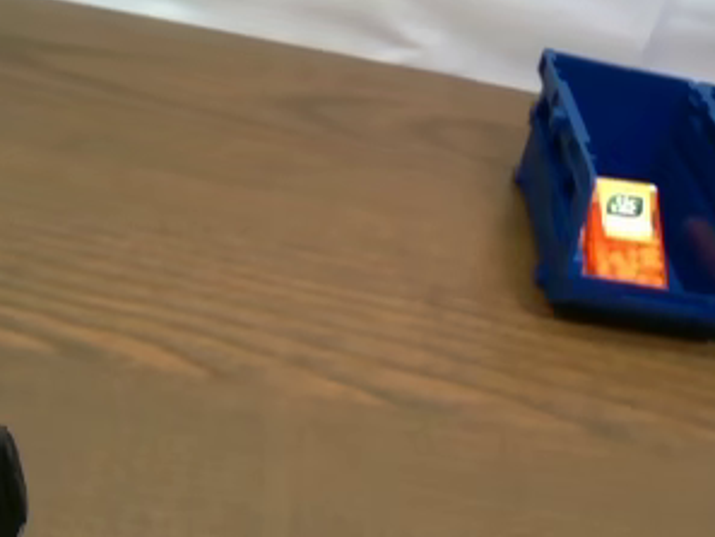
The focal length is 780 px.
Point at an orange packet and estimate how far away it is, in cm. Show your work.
Location: (622, 249)
Opposite edges: (583, 233), (660, 233)
Size in the image = 660 − 583 = 77 px
Actual size ≈ 3.9 cm
Distance from the camera = focal length × actual size ÷ size in the image = 780 × 3.9 ÷ 77 = 39.5 cm
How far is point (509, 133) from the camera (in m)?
0.56
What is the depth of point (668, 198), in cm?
46.3
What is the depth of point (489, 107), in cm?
58.8
